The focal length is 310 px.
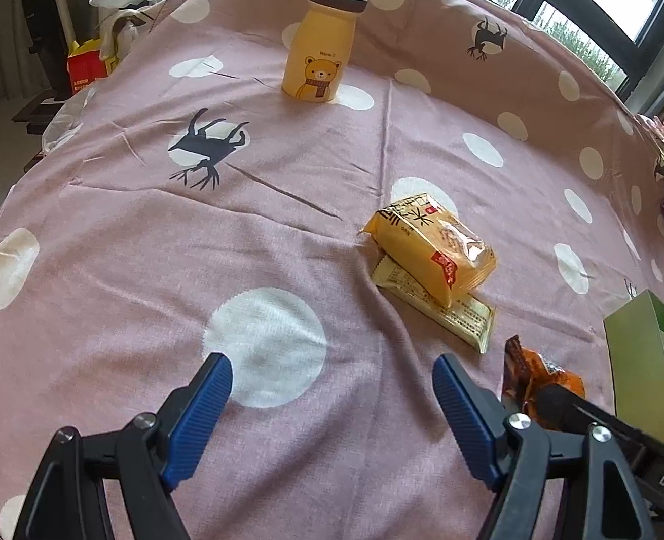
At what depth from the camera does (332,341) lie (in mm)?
178

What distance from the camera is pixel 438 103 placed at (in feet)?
1.374

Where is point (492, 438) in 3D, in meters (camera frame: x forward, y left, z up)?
(0.066, -0.043, -0.045)

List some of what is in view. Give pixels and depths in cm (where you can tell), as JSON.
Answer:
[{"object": "yellow snack packet", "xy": [436, 249], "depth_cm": 18.5}, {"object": "yellow bear bottle", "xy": [320, 62], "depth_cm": 28.4}, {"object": "flat gold packet", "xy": [441, 310], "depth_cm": 19.9}, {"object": "green box", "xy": [639, 351]}]

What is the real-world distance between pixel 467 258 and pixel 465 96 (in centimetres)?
42.6

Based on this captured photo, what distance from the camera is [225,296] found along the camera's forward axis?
174 mm

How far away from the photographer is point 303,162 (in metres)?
0.255

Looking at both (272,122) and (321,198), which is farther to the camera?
(272,122)

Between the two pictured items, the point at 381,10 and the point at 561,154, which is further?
the point at 561,154

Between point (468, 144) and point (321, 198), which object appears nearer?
point (321, 198)

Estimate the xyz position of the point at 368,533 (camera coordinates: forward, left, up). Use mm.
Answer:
(115, -18, -133)

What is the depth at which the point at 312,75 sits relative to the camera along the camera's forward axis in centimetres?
29.7

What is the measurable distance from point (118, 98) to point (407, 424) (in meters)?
0.414

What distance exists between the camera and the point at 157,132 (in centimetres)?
22.7

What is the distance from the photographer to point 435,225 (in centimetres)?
20.6

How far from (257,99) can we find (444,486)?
0.373m

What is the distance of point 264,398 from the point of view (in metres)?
0.149

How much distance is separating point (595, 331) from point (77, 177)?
514 millimetres
